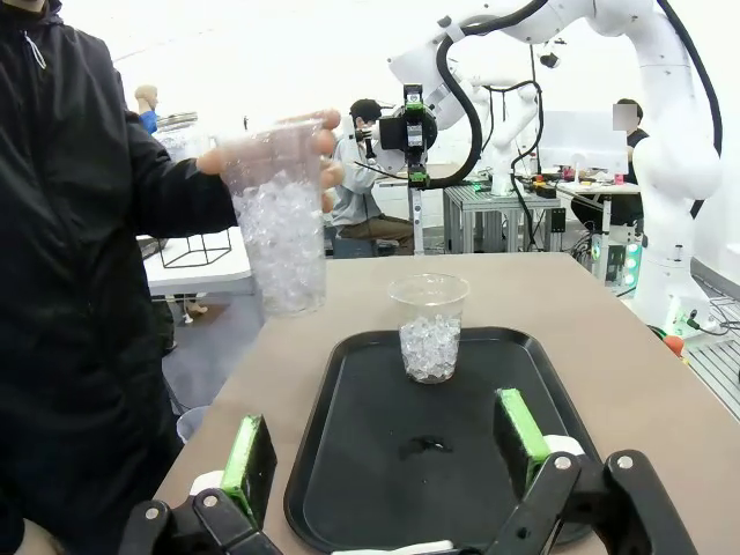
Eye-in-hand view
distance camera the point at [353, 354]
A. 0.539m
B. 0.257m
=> A
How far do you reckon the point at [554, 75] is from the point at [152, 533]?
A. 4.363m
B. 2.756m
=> A
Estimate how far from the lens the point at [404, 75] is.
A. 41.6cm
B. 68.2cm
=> B
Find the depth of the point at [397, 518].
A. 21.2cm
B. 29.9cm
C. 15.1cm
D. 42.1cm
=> B
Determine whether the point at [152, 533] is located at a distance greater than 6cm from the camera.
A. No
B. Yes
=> B
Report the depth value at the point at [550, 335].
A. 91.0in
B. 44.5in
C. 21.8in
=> C
